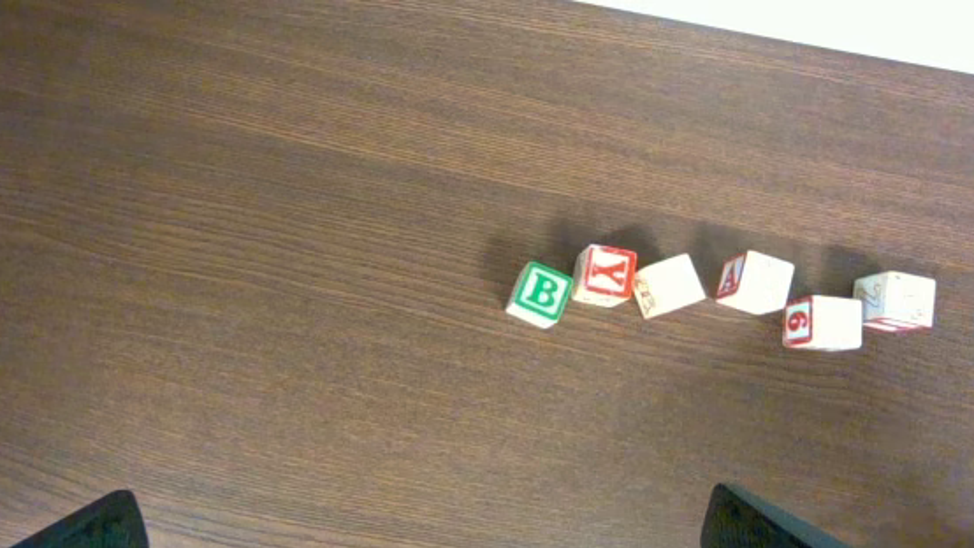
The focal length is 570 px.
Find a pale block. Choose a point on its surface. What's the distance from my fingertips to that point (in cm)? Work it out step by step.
Where the fingertips would meet: at (422, 519), depth ~ 9.5 cm
Pale block: at (667, 283), depth ~ 35.2 cm
Forward = object depth - fingertip depth = 35.2 - 9.5 = 25.7 cm
Right of the fingertips ~ 14.8 cm
Down from the fingertips ~ -5.5 cm
Straight-line distance = sqrt(forward**2 + right**2 + down**2) = sqrt(25.7**2 + 14.8**2 + (-5.5)**2) = 30.2 cm
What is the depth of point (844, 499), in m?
0.363
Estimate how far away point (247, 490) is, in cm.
36.0
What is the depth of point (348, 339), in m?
0.376
